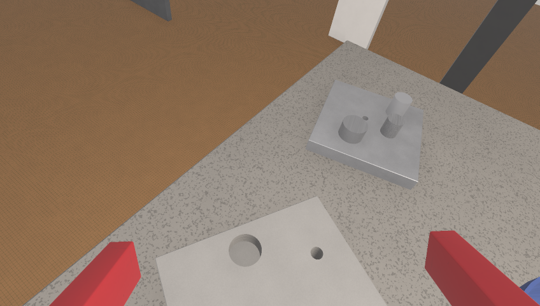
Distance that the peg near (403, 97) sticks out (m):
0.026 metres
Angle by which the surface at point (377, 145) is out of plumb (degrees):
90°
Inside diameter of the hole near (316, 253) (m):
0.009 metres
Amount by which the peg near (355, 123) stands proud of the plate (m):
0.017 metres
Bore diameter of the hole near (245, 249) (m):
0.023 metres
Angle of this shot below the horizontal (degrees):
50°
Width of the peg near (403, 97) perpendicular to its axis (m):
0.021 metres
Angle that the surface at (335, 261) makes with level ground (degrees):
0°
